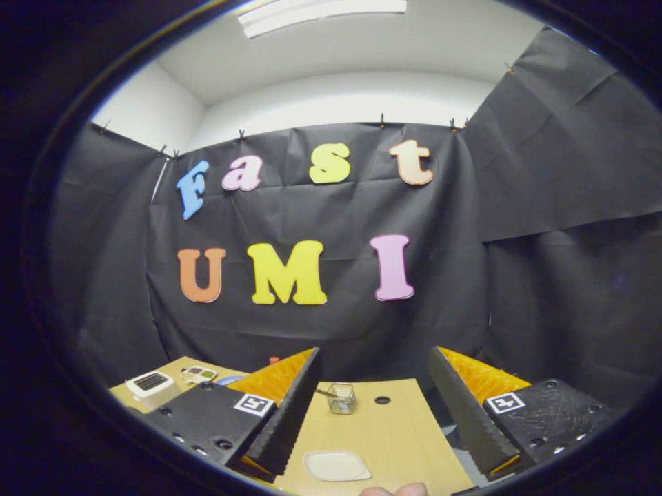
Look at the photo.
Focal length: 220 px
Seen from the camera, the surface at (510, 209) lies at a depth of 591 mm.
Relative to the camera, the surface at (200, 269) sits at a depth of 992 mm.
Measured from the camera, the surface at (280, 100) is 1112 mm away.
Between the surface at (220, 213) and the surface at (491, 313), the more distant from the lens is the surface at (220, 213).
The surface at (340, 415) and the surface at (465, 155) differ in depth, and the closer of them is the surface at (340, 415).
